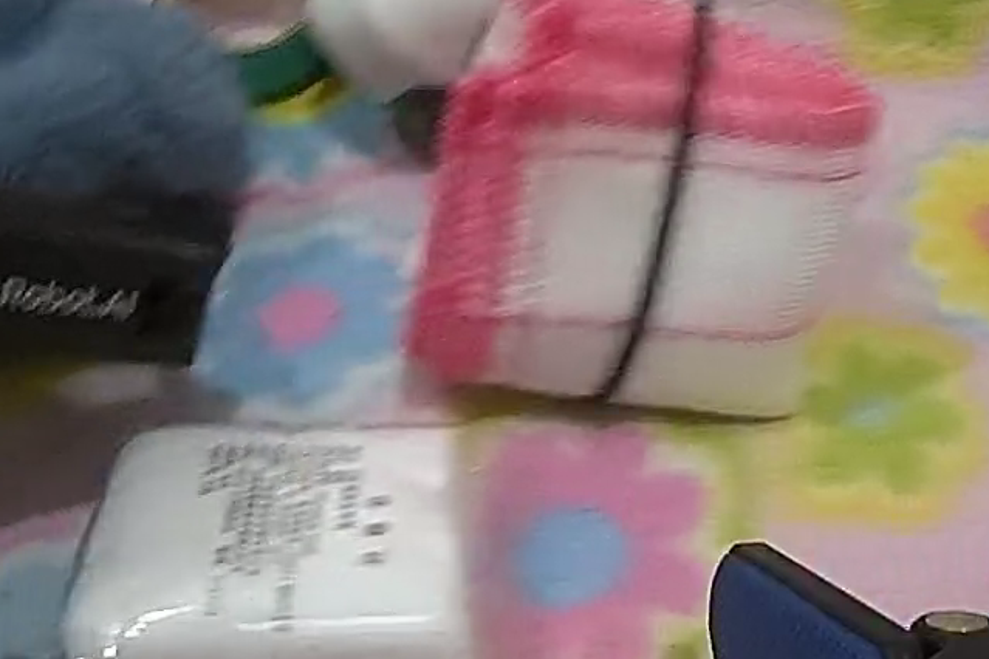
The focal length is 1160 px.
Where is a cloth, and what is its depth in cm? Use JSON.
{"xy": [557, 163], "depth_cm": 18.7}
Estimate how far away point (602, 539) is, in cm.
19.5
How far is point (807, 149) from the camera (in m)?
0.186
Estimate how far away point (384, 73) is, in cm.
24.8
